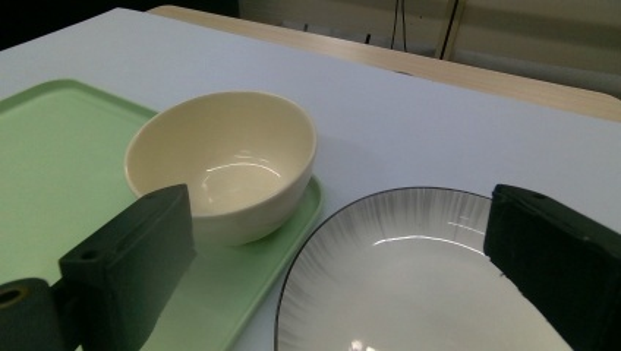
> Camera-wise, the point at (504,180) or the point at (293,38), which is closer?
point at (504,180)
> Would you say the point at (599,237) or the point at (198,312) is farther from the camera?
point at (198,312)
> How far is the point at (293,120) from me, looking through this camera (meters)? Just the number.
0.23
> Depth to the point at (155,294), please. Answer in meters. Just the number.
0.07
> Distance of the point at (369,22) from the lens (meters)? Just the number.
1.48
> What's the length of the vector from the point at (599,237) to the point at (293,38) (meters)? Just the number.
0.51
